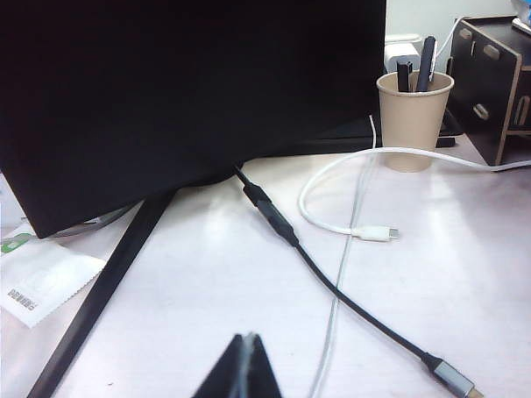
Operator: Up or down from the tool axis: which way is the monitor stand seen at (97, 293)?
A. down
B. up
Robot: A. down
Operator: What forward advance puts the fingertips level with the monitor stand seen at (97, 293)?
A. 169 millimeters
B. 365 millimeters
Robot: A. 169 millimeters
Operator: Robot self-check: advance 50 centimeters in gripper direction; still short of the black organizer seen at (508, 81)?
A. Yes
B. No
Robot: B. No
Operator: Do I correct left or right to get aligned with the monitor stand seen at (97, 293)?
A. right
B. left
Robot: B. left
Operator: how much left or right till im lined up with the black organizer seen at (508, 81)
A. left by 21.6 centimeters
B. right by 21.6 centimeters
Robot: B. right by 21.6 centimeters
